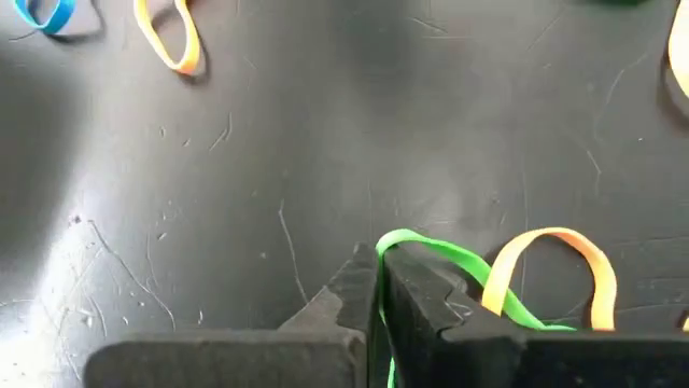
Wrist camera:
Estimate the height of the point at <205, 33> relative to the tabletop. It's 0.0 cm up.
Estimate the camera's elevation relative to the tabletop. It's 13.5 cm up.
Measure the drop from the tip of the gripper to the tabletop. I'd estimate 2.4 cm.
